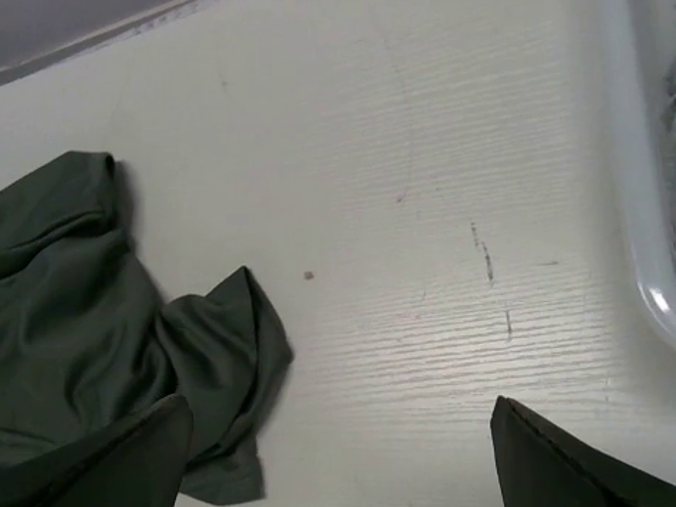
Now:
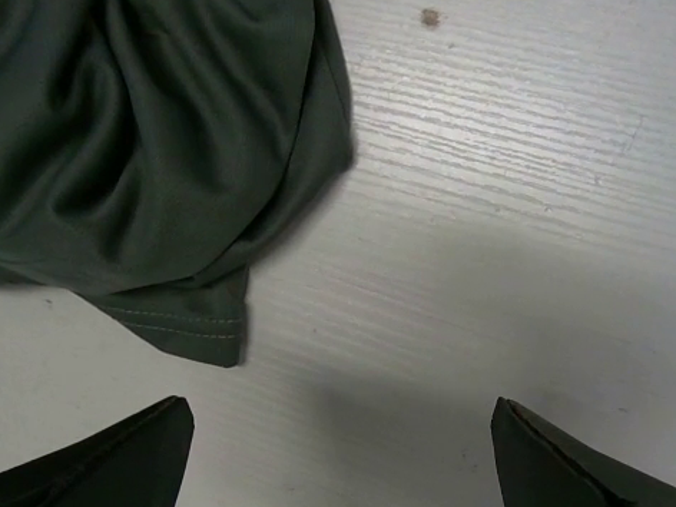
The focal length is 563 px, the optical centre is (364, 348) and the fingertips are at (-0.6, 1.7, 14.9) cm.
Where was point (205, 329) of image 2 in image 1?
[236, 478]
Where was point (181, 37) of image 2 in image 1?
[191, 327]
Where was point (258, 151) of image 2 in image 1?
[238, 364]
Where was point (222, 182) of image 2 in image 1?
[221, 384]
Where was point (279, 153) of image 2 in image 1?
[251, 363]
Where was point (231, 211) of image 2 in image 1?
[229, 398]
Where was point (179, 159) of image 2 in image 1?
[198, 380]
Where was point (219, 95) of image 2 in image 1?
[213, 346]
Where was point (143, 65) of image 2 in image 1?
[176, 344]
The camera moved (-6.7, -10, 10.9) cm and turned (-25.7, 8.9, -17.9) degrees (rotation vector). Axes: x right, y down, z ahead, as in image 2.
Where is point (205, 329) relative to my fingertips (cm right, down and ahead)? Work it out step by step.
Match in image 1: (236, 478)
Lens distortion: small
With the camera's turn undone = (236, 478) rotated by (25.7, -8.9, 17.9) degrees = (142, 161)
Shift in y = 161 − 329 = -168 px
Pixels from centre = 161 − 348 = -187 px
Depth = (focal length × move down − pixels from centre × move ahead) / shift = (563 × (-10) − (-187) × 10.9) / (-168) = (-5630 − (-2038.3)) / (-168) = -3591.7 / (-168) = 21.4 cm
Right of the camera = (x − centre x) × depth / focal length = (205 − 364) × 21.4 / 563 = -6.0 cm
Down from the camera = (y − centre y) × depth / focal length = (329 − 348) × 21.4 / 563 = -0.7 cm
From the fingertips = (right, down, depth) − fingertips = (-6.0, -0.7, 21.4) − (-0.6, 1.7, 14.9) = (-5.4, -2.4, 6.5) cm
If I closed now, would that point be between the fingertips? no
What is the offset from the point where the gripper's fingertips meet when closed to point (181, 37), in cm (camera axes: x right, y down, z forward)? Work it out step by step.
Match in image 1: (191, 327)
Lens distortion: small
With the camera's turn undone = (191, 327) rotated by (25.7, -8.9, 17.9) degrees = (117, -42)
Shift in y = -42 − 37 = -79 px
Pixels from centre = -42 − 348 = -390 px
Depth = (focal length × move down − pixels from centre × move ahead) / shift = (563 × (-10) − (-390) × 10.9) / (-79) = (-5630 − (-4251)) / (-79) = -1379 / (-79) = 17.5 cm
Right of the camera ≈ -5.8 cm
Down from the camera ≈ -9.8 cm
From the fingertips = (right, down, depth) − fingertips = (-5.8, -9.8, 17.5) − (-0.6, 1.7, 14.9) = (-5.2, -11.5, 2.6) cm
If I closed now, would that point be between the fingertips? no
